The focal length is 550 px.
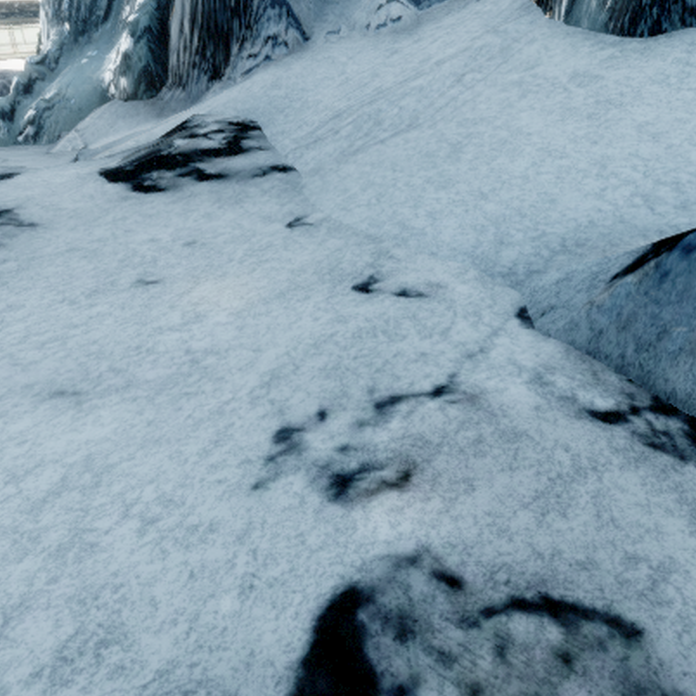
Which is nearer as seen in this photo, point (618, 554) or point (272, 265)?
point (618, 554)

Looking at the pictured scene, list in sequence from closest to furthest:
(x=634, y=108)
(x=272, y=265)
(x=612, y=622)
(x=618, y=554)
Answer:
1. (x=612, y=622)
2. (x=618, y=554)
3. (x=272, y=265)
4. (x=634, y=108)

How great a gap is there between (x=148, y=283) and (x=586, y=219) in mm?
2362

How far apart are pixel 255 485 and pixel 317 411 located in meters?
0.40

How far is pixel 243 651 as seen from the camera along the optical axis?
107 centimetres

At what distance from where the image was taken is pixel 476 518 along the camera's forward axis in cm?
139

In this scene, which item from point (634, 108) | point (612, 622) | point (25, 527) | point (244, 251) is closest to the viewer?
point (612, 622)

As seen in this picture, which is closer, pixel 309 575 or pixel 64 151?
pixel 309 575

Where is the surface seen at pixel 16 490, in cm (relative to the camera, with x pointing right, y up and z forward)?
(-100, -43, 155)

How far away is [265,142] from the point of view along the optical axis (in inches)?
221

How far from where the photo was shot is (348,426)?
176cm

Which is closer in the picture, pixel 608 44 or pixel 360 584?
pixel 360 584

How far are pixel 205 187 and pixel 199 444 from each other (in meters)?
3.42

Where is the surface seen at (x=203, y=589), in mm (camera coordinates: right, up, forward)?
(-336, -558, 1216)

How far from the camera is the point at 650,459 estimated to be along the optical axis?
1.63m

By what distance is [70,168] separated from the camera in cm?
553

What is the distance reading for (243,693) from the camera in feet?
3.24

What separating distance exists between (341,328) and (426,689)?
161 centimetres

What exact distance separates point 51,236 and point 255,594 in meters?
3.50

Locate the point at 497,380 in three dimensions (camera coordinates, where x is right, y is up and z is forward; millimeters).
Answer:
(505, -117, 1961)

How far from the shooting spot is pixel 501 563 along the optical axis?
1267 millimetres

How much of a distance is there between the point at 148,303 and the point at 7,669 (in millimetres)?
2030

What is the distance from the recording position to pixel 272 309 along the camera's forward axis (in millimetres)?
2705
